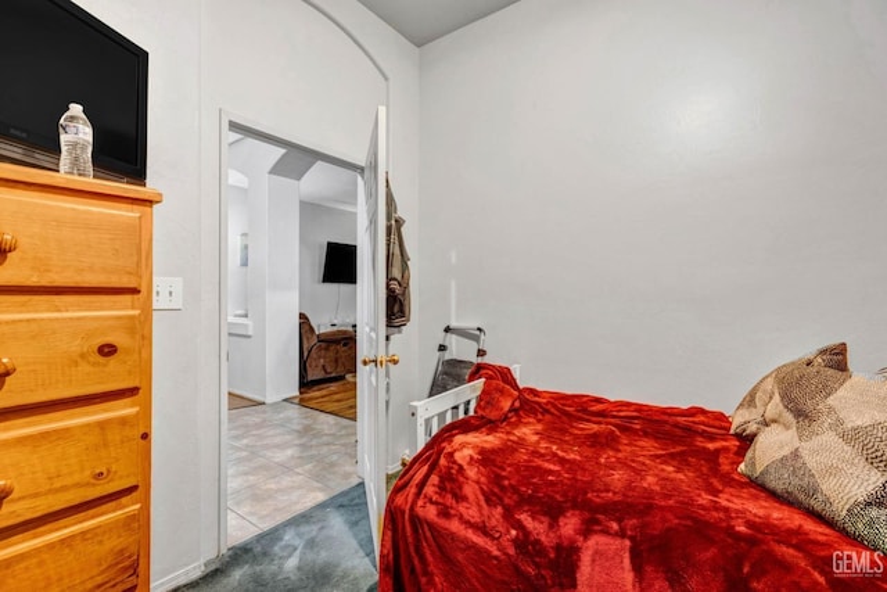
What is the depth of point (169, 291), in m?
1.667
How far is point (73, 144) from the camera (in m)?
1.075
